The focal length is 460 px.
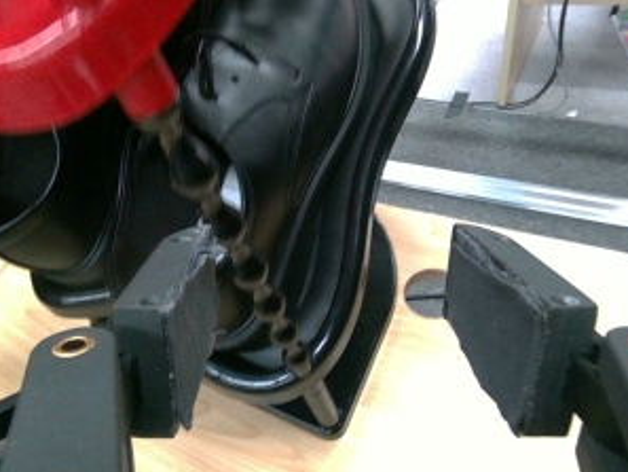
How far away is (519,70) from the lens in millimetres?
1565

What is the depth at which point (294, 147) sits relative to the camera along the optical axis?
0.246 m

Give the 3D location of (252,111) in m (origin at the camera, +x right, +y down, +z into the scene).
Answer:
(-0.031, -0.062, 0.228)

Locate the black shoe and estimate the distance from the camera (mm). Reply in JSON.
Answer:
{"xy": [292, 117], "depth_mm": 242}

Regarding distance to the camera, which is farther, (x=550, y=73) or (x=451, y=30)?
(x=451, y=30)

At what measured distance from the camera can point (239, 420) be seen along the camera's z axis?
361 millimetres

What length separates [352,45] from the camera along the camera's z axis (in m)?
0.277

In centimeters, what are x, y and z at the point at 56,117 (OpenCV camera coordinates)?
(-6.6, -3.0, 11.3)

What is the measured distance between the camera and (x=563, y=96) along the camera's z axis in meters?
1.487

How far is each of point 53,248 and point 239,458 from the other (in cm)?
20.2

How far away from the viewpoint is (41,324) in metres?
0.467

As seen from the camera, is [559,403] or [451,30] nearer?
[559,403]

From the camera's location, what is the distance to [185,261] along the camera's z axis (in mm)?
83

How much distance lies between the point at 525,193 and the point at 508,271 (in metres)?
1.306

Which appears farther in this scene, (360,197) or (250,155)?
(360,197)

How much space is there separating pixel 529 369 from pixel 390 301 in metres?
0.321

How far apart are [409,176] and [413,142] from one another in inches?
6.13

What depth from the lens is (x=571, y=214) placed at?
1.194 metres
